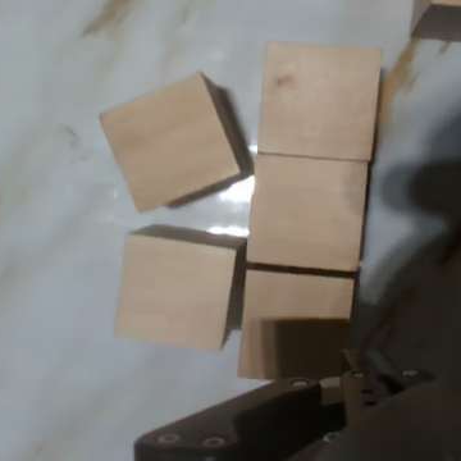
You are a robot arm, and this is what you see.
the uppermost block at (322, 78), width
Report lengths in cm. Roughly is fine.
Approximately 5 cm.
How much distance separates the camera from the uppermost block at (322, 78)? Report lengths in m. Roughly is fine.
Approximately 0.25 m.
